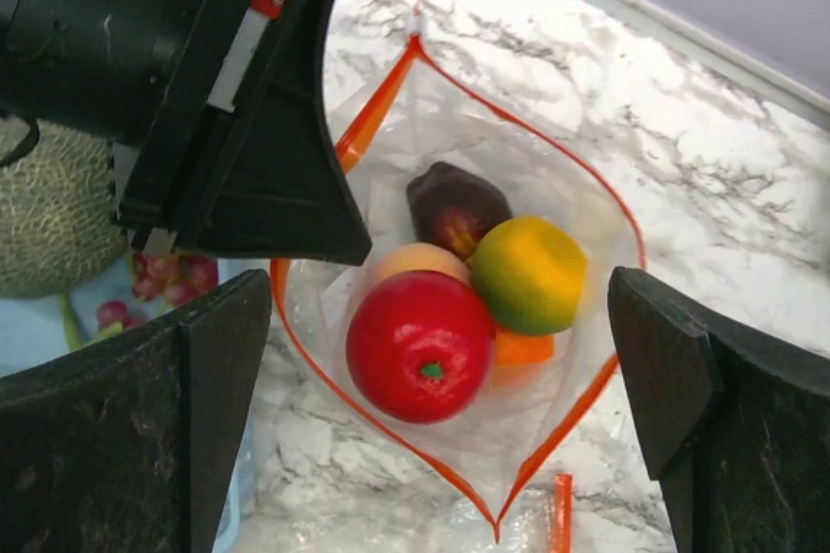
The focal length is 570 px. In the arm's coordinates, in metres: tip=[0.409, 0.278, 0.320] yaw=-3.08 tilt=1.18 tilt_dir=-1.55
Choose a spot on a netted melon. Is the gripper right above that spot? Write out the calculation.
Netted melon: at (60, 238)
Going straight down, the gripper lands at: (416, 327)
Error right in the image ≈ -0.207 m
Error up in the image ≈ 0.056 m
Image right, in the arm's axes = (cos(yaw), sin(yaw)) = (cos(-3.08), sin(-3.08)) = (-0.998, -0.062)
Image up, in the arm's axes = (-sin(yaw), cos(yaw)) = (0.062, -0.998)
Move = error right × image right + error up × image up = -0.207 × (-0.998, -0.062) + 0.056 × (0.062, -0.998) = (0.210, -0.043) m
Goal = tip + move = (0.409, 0.278) + (0.210, -0.043) = (0.619, 0.235) m
Length of the move = √(0.210² + (-0.043)²) = 0.214 m
Lined up (within 0.02 m)? 0.214 ≥ 0.02, so no
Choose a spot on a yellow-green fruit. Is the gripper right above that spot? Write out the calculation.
Yellow-green fruit: at (528, 264)
Going straight down, the gripper lands at: (416, 327)
Error right in the image ≈ 0.065 m
Error up in the image ≈ 0.039 m
Image right, in the arm's axes = (cos(yaw), sin(yaw)) = (cos(-3.08), sin(-3.08)) = (-0.998, -0.062)
Image up, in the arm's axes = (-sin(yaw), cos(yaw)) = (0.062, -0.998)
Move = error right × image right + error up × image up = 0.065 × (-0.998, -0.062) + 0.039 × (0.062, -0.998) = (-0.062, -0.043) m
Goal = tip + move = (0.409, 0.278) + (-0.062, -0.043) = (0.347, 0.235) m
Length of the move = √((-0.062)² + (-0.043)²) = 0.075 m
Lined up (within 0.02 m)? 0.075 ≥ 0.02, so no
